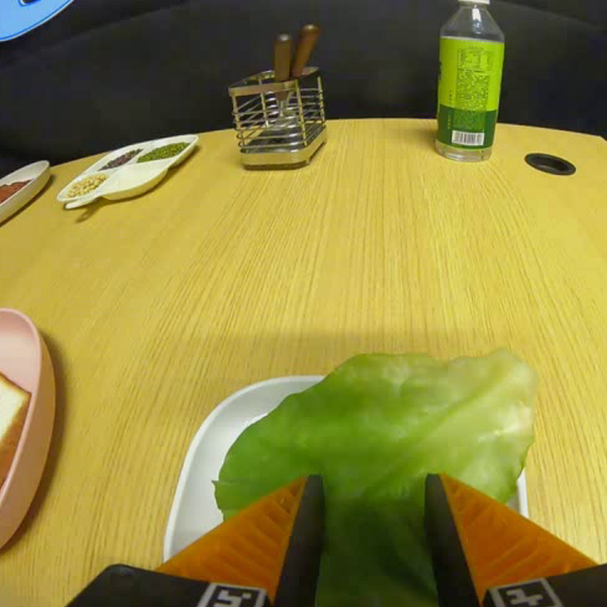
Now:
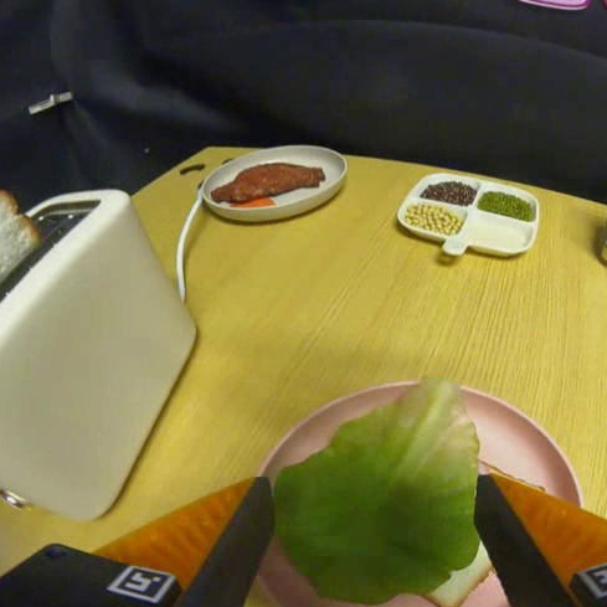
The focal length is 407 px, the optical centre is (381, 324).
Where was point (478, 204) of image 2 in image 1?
[137, 160]
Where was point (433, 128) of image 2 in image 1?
[126, 109]
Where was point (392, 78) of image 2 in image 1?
[86, 79]
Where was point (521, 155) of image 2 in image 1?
[206, 106]
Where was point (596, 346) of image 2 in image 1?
[181, 247]
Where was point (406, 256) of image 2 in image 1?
[60, 225]
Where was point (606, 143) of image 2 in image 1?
hidden
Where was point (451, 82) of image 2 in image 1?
[128, 64]
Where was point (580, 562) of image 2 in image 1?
on the gripper
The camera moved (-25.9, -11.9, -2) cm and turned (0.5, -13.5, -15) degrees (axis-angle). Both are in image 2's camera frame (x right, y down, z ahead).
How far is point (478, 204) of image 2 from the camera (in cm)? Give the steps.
Match in image 1: (137, 160)
Lens distortion: too large to triangulate
Depth ≈ 48.6 cm
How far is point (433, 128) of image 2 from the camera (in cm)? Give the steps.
Match in image 1: (126, 109)
Lens distortion: too large to triangulate
Depth ≈ 57.2 cm
